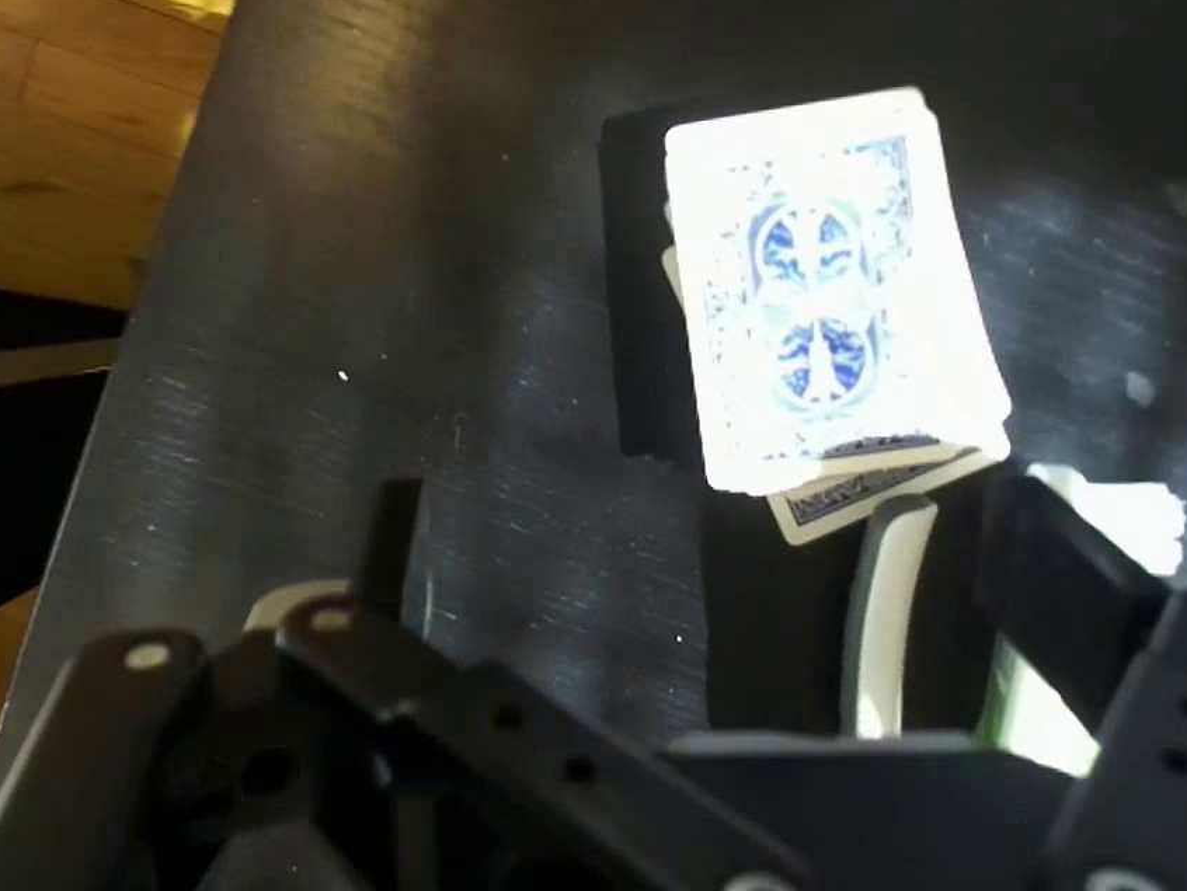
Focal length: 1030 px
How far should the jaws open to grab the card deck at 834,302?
7.7 cm
